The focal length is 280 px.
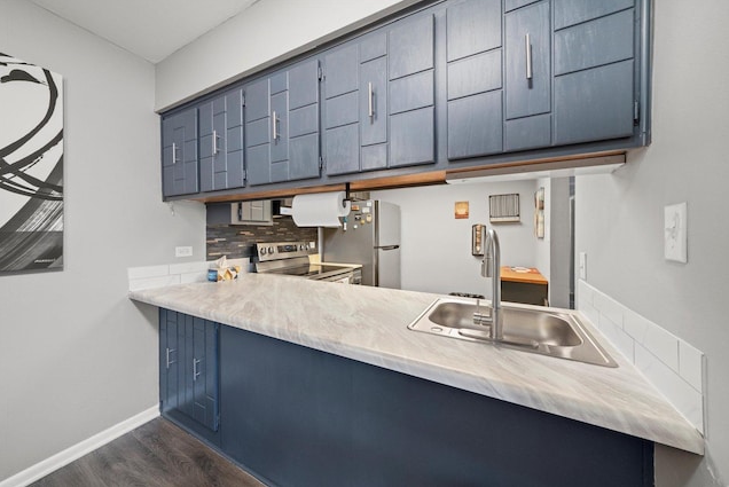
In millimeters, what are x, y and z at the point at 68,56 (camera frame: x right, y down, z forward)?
(-1797, -1132, 1672)

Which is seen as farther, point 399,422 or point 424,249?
point 424,249

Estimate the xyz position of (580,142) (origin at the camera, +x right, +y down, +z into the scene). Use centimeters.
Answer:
(69, -32, 88)

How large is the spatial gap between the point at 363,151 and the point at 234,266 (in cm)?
182

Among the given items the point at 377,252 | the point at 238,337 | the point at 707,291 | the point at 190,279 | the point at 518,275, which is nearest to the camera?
the point at 707,291

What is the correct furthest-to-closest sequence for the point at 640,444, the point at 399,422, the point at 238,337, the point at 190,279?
1. the point at 190,279
2. the point at 238,337
3. the point at 399,422
4. the point at 640,444

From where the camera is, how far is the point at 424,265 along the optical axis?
4.13 m

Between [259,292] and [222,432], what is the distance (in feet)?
2.74

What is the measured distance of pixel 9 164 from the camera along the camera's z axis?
4.74ft

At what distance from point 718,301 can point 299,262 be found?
318 centimetres

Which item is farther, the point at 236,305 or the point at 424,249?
the point at 424,249

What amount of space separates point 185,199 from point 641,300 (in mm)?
2617

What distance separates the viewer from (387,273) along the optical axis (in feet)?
12.4

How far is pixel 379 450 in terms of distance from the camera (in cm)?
108

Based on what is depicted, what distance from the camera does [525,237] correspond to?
3.56 m

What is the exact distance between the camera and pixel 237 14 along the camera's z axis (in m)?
1.61

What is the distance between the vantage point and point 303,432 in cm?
130

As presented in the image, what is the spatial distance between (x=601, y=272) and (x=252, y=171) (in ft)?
5.84

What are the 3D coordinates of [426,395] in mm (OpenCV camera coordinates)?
(220, 539, 975)

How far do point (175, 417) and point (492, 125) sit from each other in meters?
2.66

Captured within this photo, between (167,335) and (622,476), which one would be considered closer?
(622,476)

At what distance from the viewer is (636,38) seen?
0.80 metres

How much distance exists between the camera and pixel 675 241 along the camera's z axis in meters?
0.64
